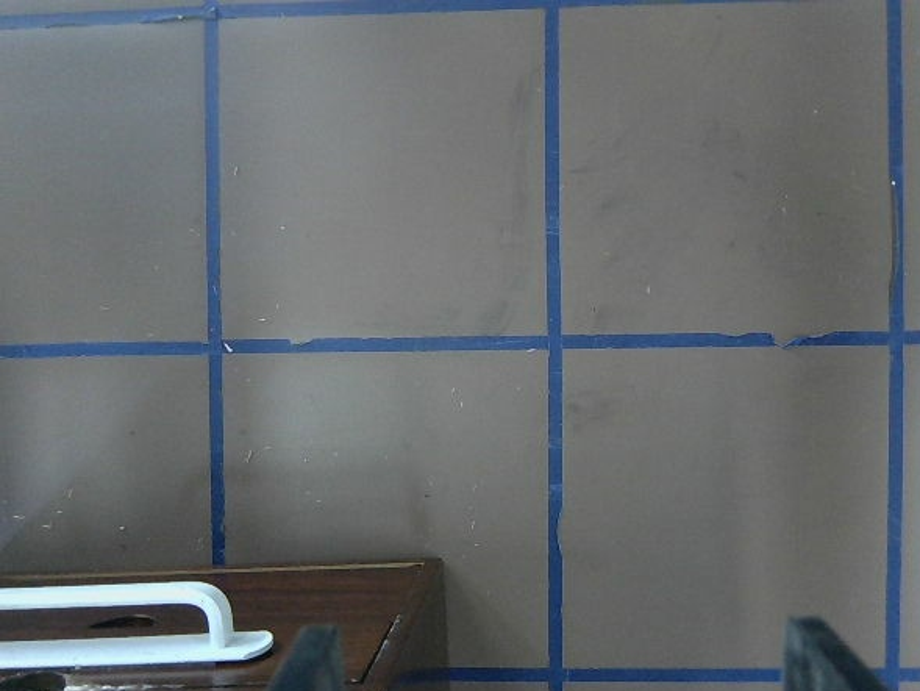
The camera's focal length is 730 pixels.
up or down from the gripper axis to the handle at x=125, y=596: down
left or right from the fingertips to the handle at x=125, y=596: left
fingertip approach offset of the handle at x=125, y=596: 226mm
